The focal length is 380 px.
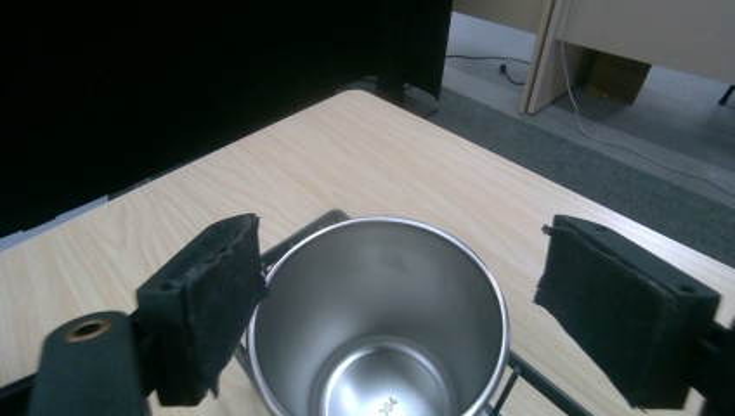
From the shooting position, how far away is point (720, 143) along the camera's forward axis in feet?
4.633

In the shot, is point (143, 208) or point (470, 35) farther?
point (470, 35)

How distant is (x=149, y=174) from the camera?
1.009 metres

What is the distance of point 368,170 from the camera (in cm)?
41.5

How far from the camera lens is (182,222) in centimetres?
37.5

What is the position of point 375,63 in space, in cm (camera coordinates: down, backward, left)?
(-52.5, -136.8, -3.1)

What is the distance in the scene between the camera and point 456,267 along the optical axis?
0.498 feet

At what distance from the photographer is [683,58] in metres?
1.172

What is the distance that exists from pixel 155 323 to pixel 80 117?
100.2 centimetres

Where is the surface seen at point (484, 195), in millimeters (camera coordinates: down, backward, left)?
(-13, -377, -118)

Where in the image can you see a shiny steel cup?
(382, 330)

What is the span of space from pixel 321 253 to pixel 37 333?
28.8 cm

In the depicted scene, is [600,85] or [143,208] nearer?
[143,208]

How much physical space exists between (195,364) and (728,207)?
1619 millimetres

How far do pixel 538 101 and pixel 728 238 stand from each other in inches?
31.45

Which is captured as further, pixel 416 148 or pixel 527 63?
pixel 527 63

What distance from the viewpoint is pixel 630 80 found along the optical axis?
1565mm

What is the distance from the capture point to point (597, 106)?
1634mm
